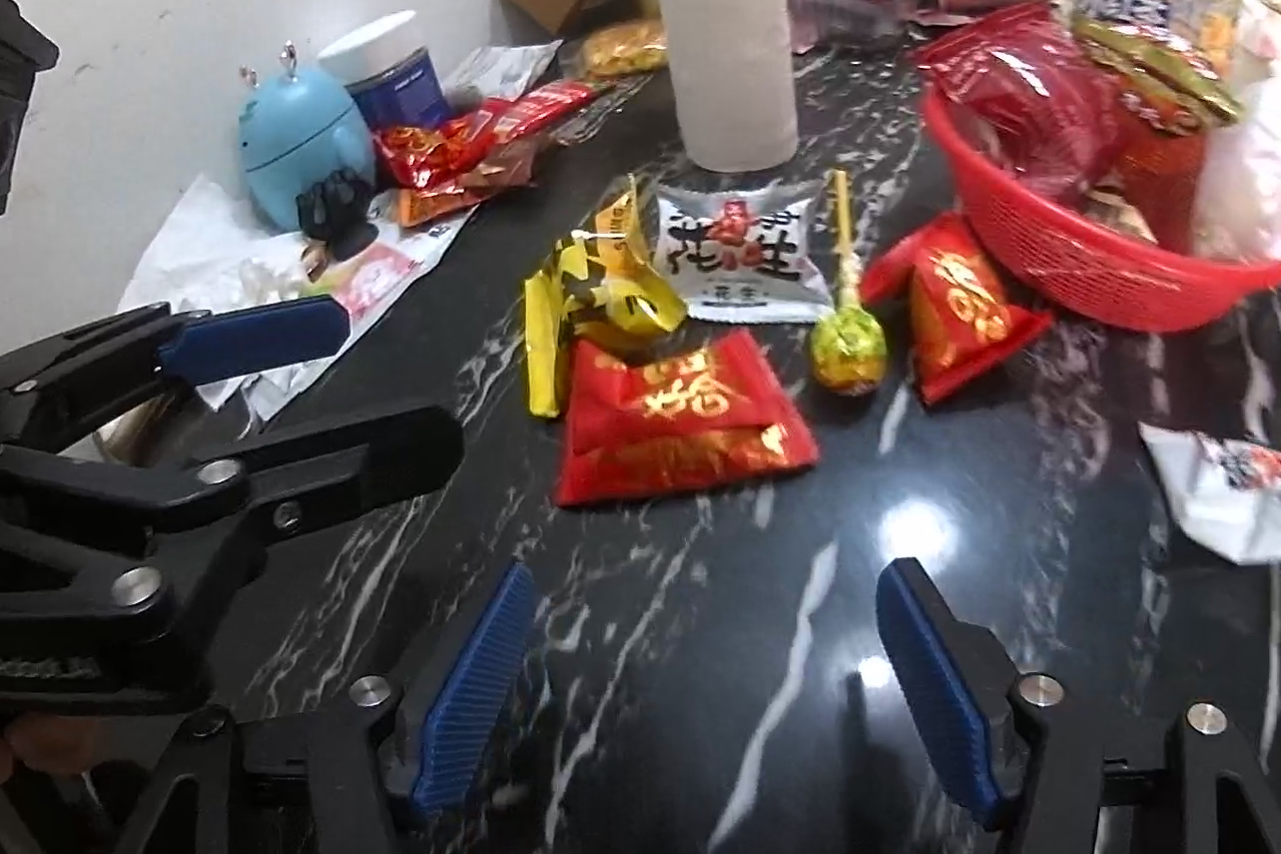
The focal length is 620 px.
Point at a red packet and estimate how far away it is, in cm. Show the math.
Pixel: (677, 420)
Opposite edges: (565, 424), (793, 404)
Span in the image = sqrt((793 - 565)**2 + (424 - 404)**2) = 229 px
Real span ~ 7.1 cm
Depth = focal length * real span / span in the image = 620 * 7.1 / 229 = 19.2 cm
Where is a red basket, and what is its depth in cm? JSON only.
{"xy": [1098, 279], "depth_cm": 17.6}
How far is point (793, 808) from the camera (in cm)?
12.5
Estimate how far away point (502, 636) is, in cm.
9.9
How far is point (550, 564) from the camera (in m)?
0.176
